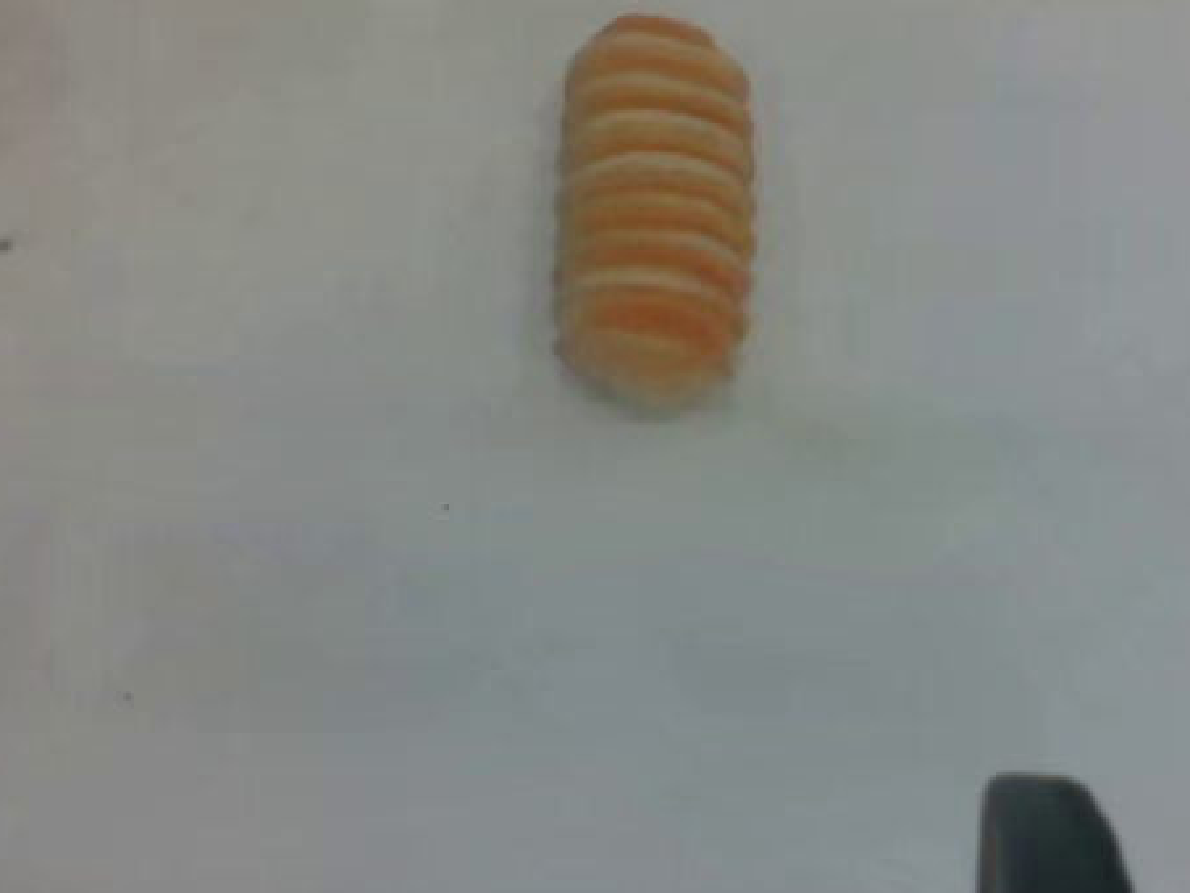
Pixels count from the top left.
Operator: how long is the bread at pixel (655, 214) actually, not in the image
No need to be exact.
Robot: 5 inches
